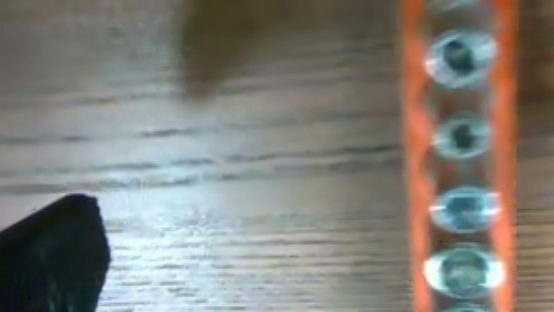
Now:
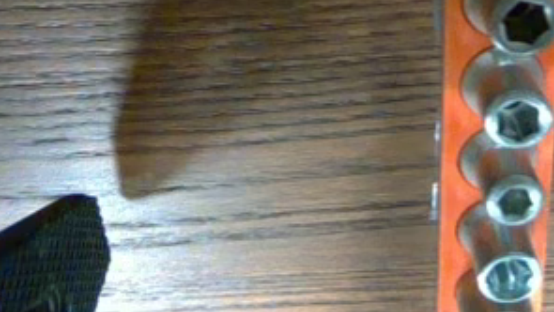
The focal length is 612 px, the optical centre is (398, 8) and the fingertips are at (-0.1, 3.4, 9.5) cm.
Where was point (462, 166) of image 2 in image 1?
[422, 110]
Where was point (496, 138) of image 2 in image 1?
[445, 81]
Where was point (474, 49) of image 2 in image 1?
out of view
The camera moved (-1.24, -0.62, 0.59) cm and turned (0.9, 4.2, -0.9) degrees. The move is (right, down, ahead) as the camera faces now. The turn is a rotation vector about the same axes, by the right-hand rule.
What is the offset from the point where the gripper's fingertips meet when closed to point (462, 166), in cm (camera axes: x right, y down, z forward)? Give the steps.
In image 1: (422, 110)
Lens distortion: small
With the camera's turn undone = (422, 110) rotated by (-0.9, -4.2, 0.9) degrees = (375, 120)
Shift in x = 375 - 462 = -87 px
Pixels from centre = 375 - 398 = -23 px
Depth = (focal length · move right - pixels from centre · move ahead) / shift = (612 · (-1.24) - (-23) · 0.59) / (-87) = (-758.88 - (-13.57)) / (-87) = -745.31 / (-87) = 8.6 cm
Right of the camera = (x - centre x) · depth / focal length = (462 - 398) · 8.6 / 612 = 0.9 cm
Down from the camera = (y - centre y) · depth / focal length = (166 - 8) · 8.6 / 612 = 2.2 cm
Offset = (right, down, depth) - fingertips = (0.9, 2.2, 8.6) - (-0.1, 3.4, 9.5) = (1.0, -1.2, -0.9) cm
Between the fingers? maybe
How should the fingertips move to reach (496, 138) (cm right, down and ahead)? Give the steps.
In image 1: (445, 81)
Lens distortion: small
With the camera's turn undone = (445, 81) rotated by (-0.9, -4.2, 0.9) degrees = (399, 91)
Shift in x = 399 - 496 = -97 px
Pixels from centre = 399 - 398 = 1 px
Depth = (focal length · move right - pixels from centre · move ahead) / shift = (612 · (-1.24) - 1 · 0.59) / (-97) = (-758.88 - 0.59) / (-97) = -759.47 / (-97) = 7.8 cm
Right of the camera = (x - centre x) · depth / focal length = (496 - 398) · 7.8 / 612 = 1.2 cm
Down from the camera = (y - centre y) · depth / focal length = (138 - 8) · 7.8 / 612 = 1.7 cm
Offset = (right, down, depth) - fingertips = (1.2, 1.7, 7.8) - (-0.1, 3.4, 9.5) = (1.3, -1.7, -1.7) cm
Between the fingers? no
